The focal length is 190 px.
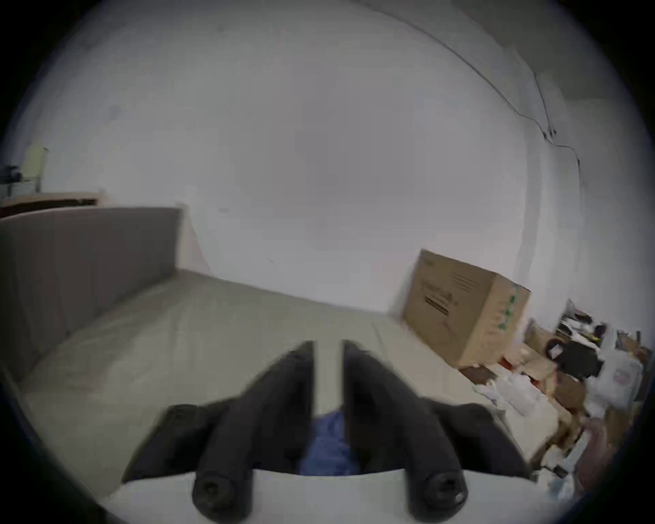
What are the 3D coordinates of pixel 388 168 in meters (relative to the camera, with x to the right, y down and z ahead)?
(0.377, -0.586, 1.073)

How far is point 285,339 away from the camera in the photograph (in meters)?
0.695

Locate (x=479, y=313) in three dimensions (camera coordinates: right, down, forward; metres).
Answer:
(0.697, 0.231, 0.698)

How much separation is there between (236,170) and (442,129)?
4.803ft

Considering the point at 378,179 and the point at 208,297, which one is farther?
the point at 378,179

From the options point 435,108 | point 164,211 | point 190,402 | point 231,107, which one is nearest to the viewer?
point 190,402

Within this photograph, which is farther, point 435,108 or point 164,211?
point 435,108

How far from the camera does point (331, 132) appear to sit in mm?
979

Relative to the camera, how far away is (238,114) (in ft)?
2.824

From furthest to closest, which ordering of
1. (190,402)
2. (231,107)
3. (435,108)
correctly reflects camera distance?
(435,108), (231,107), (190,402)

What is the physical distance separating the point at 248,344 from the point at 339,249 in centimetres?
73.1

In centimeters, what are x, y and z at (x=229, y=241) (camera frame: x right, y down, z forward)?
(-56.7, -12.3, 102.5)

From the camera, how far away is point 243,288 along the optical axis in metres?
1.037

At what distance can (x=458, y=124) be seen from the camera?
3.469 feet

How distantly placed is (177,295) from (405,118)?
5.511 feet

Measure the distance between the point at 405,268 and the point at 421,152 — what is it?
0.811 metres

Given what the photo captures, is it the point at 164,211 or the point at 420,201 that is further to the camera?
the point at 420,201

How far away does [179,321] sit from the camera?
0.550 meters

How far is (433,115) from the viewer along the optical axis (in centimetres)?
102.5

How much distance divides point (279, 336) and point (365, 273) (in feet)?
2.208

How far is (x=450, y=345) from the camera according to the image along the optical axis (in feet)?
2.652

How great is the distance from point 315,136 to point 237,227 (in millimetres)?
689

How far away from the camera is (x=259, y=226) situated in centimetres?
103.6
